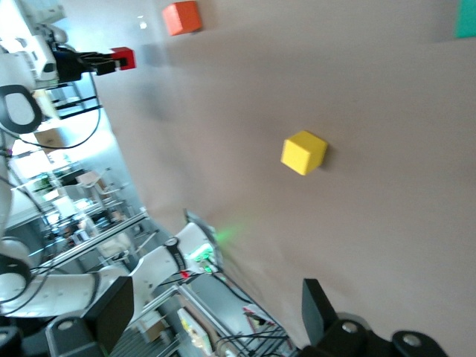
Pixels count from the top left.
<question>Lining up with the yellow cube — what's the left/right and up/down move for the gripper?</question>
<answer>11.4 cm to the right and 7.4 cm up</answer>
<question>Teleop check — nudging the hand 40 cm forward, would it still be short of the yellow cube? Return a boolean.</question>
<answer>False</answer>
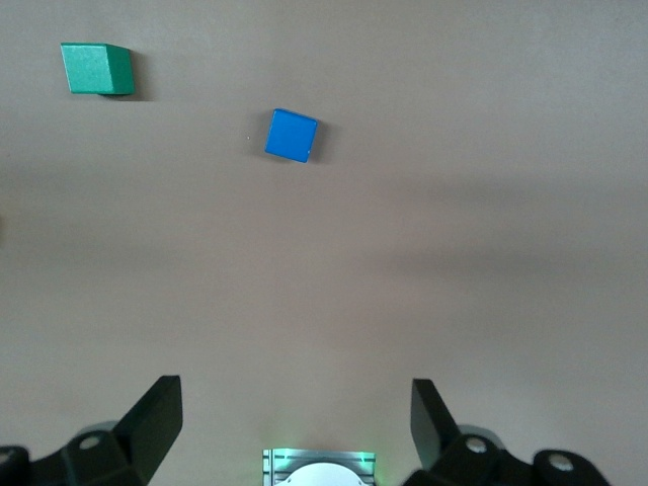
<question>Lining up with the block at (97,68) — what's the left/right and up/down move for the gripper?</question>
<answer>22.9 cm to the left and 21.7 cm up</answer>
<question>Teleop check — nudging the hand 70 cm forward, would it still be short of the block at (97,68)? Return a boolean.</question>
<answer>False</answer>
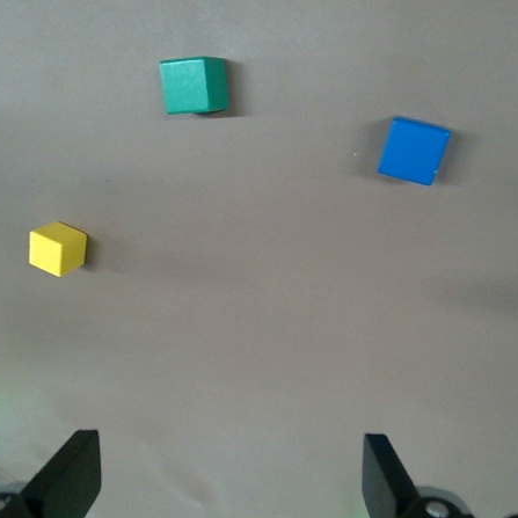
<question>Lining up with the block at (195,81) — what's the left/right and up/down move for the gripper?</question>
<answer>5.4 cm to the left and 21.7 cm up</answer>
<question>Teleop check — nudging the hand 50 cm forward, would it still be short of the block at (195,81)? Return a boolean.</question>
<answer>False</answer>
